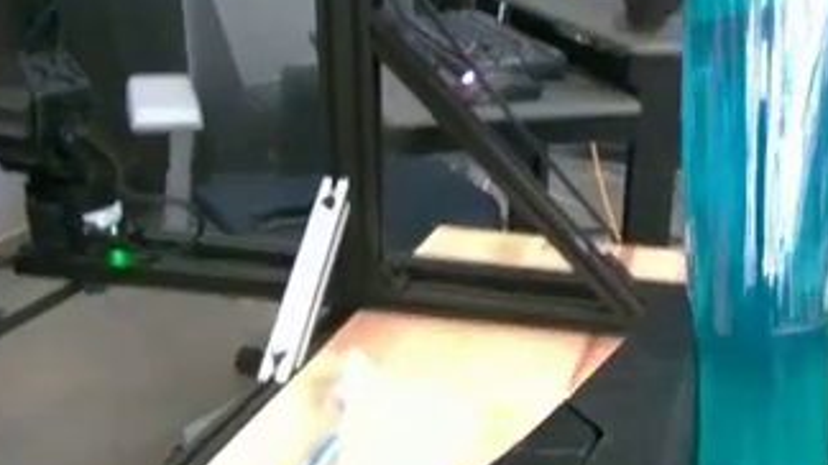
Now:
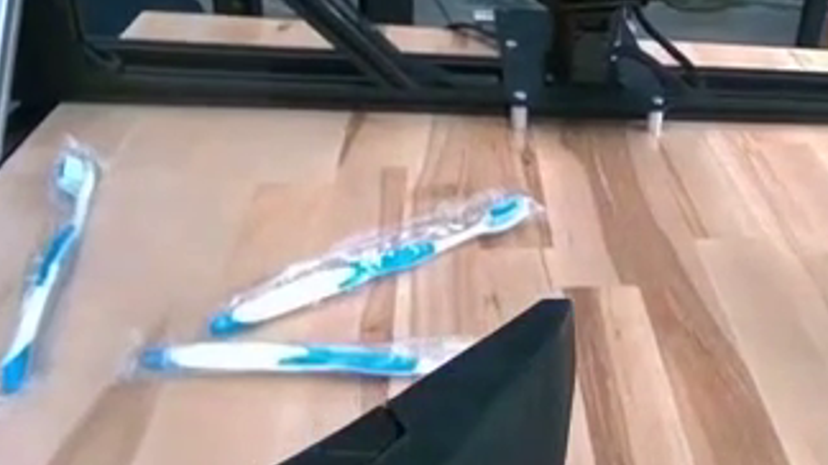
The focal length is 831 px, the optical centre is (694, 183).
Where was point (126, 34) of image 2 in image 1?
[419, 250]
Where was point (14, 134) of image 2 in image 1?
[319, 337]
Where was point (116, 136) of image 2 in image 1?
[391, 346]
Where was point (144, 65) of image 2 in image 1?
[425, 280]
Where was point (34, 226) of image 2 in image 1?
[313, 427]
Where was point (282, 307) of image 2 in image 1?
out of view
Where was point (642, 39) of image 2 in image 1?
out of view
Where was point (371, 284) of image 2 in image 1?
out of view
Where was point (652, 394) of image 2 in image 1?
out of view
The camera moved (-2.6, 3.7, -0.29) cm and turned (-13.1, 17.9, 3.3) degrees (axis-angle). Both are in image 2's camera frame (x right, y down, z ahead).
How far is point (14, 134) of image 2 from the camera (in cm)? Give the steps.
Same point in image 1: (319, 337)
Lens distortion: too large to triangulate
Depth by eye ≈ 51.0 cm
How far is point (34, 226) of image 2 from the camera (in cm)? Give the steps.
Same point in image 1: (313, 427)
Lens distortion: too large to triangulate
Depth by eye ≈ 43.7 cm
